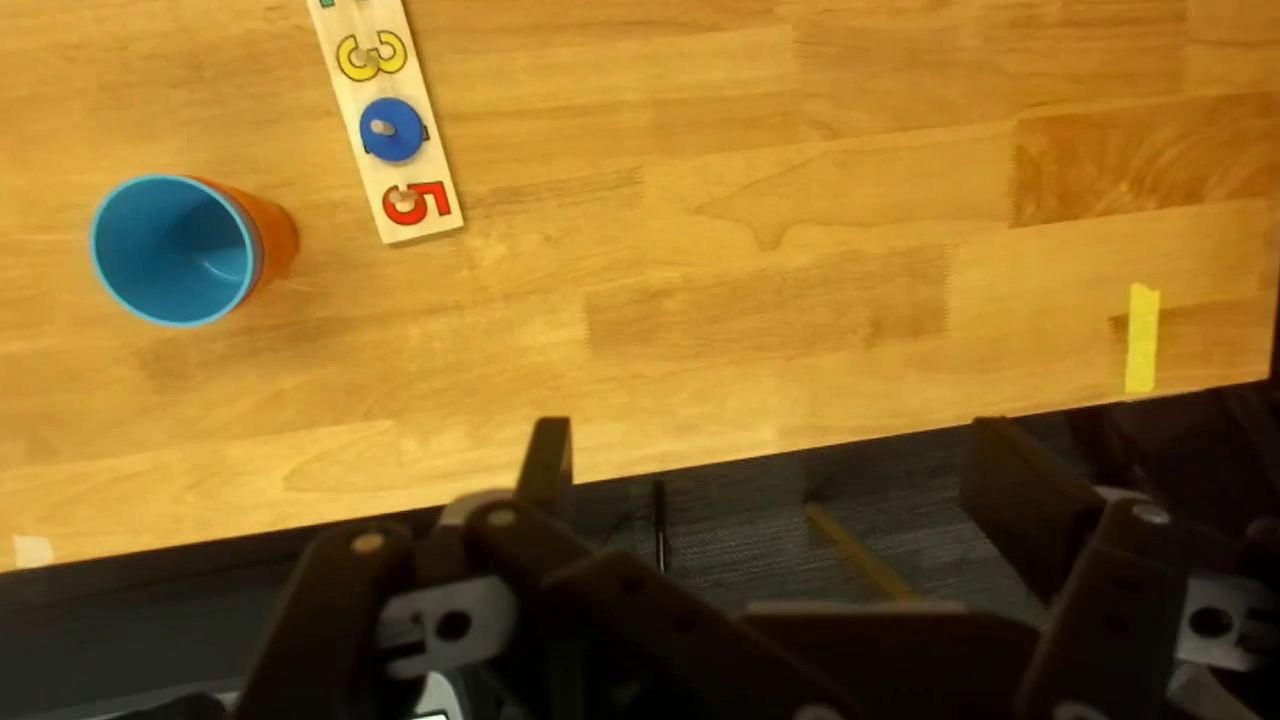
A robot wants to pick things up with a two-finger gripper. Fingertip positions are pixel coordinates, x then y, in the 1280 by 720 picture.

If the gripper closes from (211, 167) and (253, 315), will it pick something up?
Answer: Yes

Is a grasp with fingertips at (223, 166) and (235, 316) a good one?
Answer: Yes

